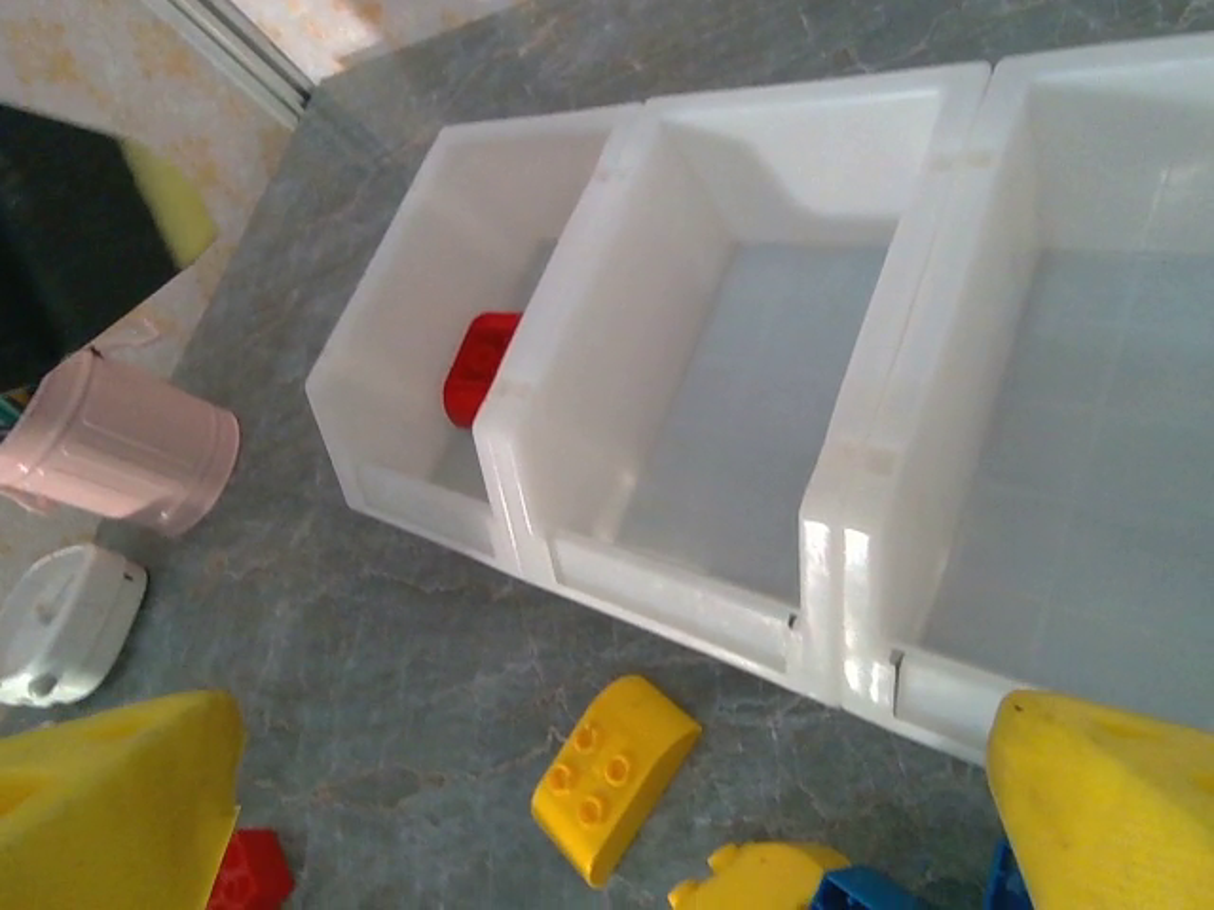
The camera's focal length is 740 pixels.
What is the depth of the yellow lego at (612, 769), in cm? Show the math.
True span ≈ 6.0 cm
Opposite edges: (561, 850), (661, 693)
Span in the image = √((661 − 561)² + (850 − 693)²) = 186 px
Distance from the camera = focal length × true span / span in the image = 740 × 6.0 / 186 = 23.9 cm
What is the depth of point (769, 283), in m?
0.310
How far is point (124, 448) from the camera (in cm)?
42.2
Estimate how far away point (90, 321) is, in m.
0.174
